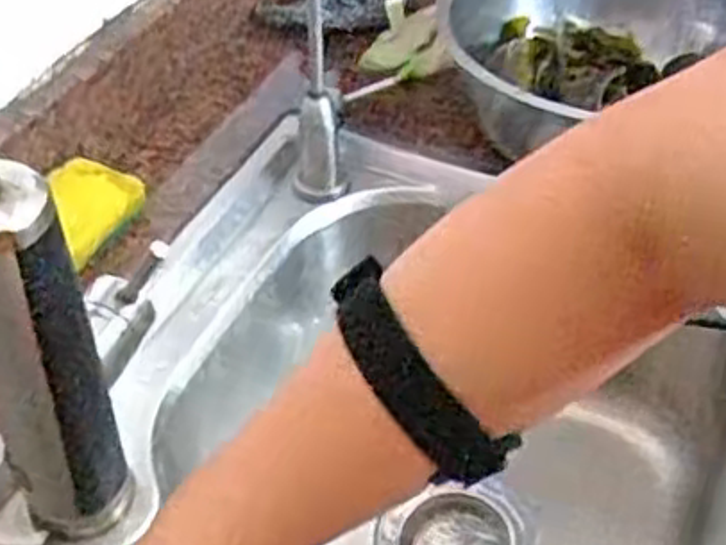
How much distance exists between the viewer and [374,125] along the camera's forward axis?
75.4 cm

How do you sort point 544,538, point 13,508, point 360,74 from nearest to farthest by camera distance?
1. point 13,508
2. point 544,538
3. point 360,74

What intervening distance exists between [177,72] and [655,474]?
457 mm

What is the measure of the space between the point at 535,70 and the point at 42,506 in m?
0.43

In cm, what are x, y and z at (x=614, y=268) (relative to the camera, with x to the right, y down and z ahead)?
(7.7, -0.1, 31.3)

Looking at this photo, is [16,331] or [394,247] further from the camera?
[394,247]

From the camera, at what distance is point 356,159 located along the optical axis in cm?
73.6

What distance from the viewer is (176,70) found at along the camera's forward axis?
77.9 centimetres

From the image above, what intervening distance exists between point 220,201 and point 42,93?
5.45 inches

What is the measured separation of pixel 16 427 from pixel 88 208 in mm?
225

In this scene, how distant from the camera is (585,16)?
780mm

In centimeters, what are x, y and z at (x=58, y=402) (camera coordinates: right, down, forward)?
(-13.5, 5.8, 45.4)

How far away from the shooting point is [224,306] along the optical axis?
2.158 ft

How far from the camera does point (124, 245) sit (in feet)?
2.18

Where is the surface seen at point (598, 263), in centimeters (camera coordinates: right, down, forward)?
(7.3, -0.3, 31.5)

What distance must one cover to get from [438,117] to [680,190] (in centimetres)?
47.9

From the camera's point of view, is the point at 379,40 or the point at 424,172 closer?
the point at 424,172

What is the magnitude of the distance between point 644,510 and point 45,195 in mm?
474

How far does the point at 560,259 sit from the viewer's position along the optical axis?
0.32 m

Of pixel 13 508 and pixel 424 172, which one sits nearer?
pixel 13 508

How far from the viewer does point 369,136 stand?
745mm

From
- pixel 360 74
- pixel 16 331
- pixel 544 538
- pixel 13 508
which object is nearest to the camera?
pixel 16 331

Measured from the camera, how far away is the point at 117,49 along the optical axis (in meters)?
0.73
